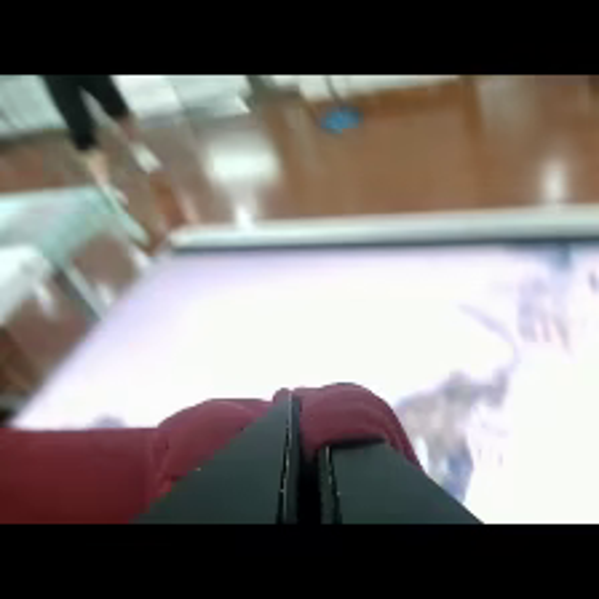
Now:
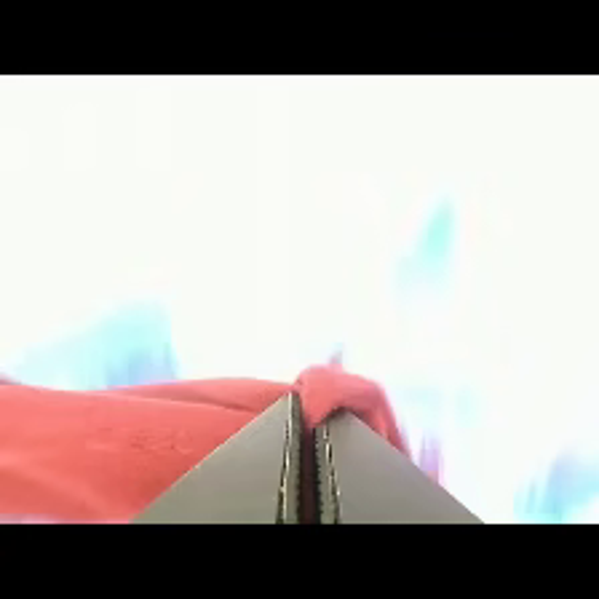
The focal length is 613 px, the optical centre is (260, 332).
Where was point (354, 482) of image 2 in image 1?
on the gripper
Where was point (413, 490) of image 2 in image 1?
on the gripper
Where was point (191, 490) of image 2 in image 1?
on the gripper
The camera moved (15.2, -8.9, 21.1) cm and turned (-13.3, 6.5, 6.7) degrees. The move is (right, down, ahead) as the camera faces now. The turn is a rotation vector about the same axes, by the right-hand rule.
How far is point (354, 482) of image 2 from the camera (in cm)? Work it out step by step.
Same point in image 1: it moves with the camera, so can't triangulate
Estimated depth ≈ 11.9 cm
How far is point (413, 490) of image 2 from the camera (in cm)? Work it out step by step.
Same point in image 1: it moves with the camera, so can't triangulate
Estimated depth ≈ 11.4 cm
